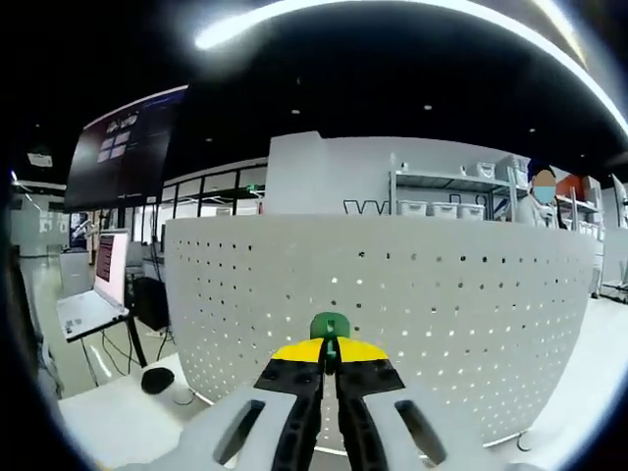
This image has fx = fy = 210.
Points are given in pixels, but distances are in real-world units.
dist the point at [285, 188] to the point at [355, 356]	285.0 cm.
camera depth of the point at [285, 188]	276.6 cm.
distance the point at [208, 286] to the point at [421, 164]	283.0 cm.
the point at [401, 249] distance from viewpoint	18.7 cm.
the point at [208, 286] vs the point at [421, 164] closest	The point at [208, 286].
depth of the point at [259, 340]	23.3 cm.
